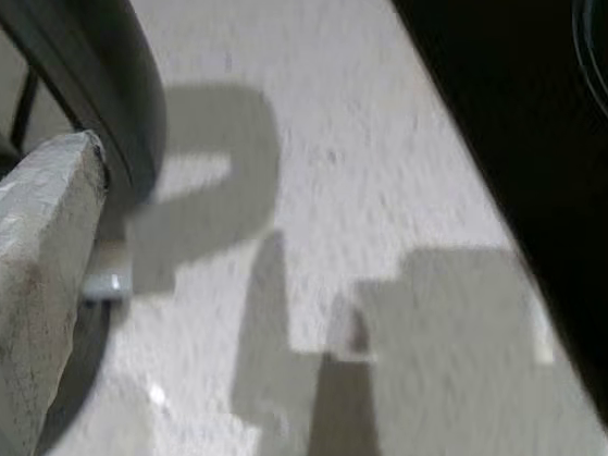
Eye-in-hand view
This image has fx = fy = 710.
1. What's the distance to the point at [436, 110] from the camera position? Answer in a sentence.
Its depth is about 316 mm.
2. what depth is the point at [577, 119] at
Tell me briefly.
Approximately 305 mm.
3. Depth reading at the point at [169, 369]? Answer in a sentence.
It's roughly 279 mm from the lens.
4. Let me know the depth of the point at [447, 148]. Answer in a sentence.
I'd estimate 308 mm.
5. Camera distance of the point at [247, 342]? Tell me briefly.
About 281 mm from the camera.
